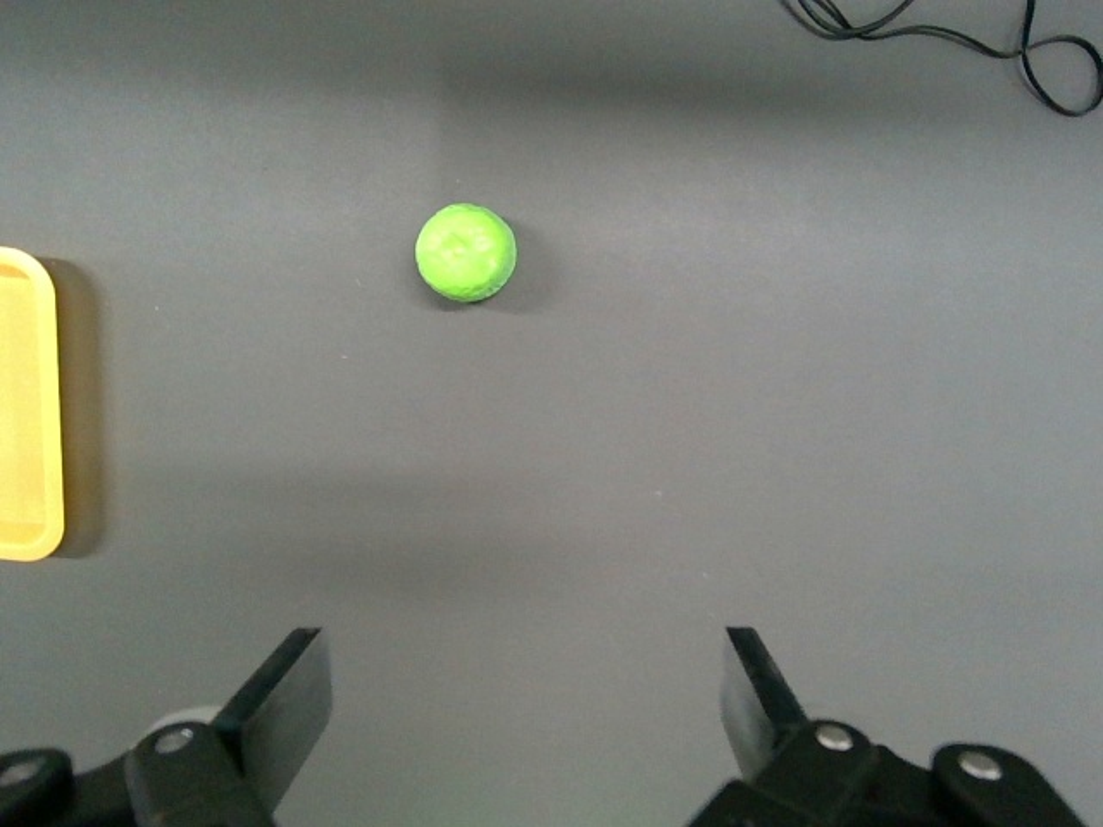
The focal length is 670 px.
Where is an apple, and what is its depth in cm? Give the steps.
Location: (467, 252)
Opposite edges: (425, 225), (508, 281)
Span in pixels = √((508 − 425)² + (281 − 225)²) = 100 px
Actual span ≈ 7.3 cm
Depth = focal length × actual span ÷ span in pixels = 670 × 7.3 ÷ 100 = 48.9 cm
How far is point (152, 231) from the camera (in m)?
0.55
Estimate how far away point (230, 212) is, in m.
0.54
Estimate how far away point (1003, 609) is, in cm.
58.8
